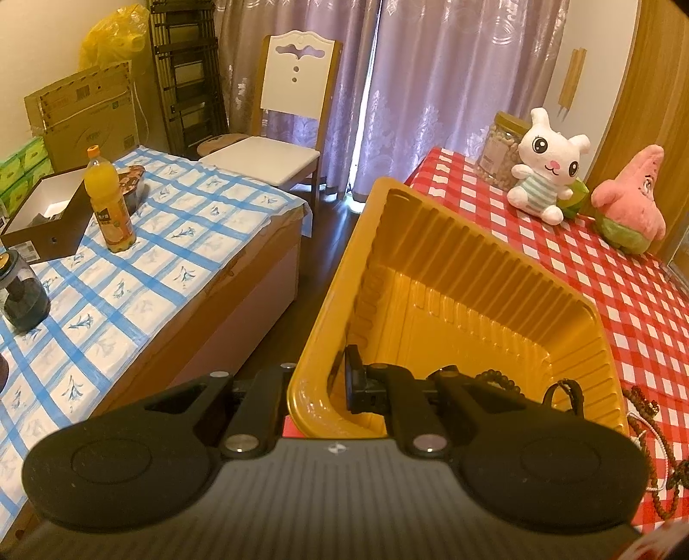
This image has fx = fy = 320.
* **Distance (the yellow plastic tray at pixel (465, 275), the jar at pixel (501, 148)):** 36.6 centimetres
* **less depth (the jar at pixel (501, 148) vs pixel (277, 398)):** pixel (277, 398)
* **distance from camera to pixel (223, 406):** 7.8 centimetres
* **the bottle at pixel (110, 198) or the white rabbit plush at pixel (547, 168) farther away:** the bottle
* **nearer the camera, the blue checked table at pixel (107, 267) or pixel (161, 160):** the blue checked table at pixel (107, 267)
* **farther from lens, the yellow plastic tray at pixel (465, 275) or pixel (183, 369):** pixel (183, 369)
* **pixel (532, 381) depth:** 25.4 centimetres
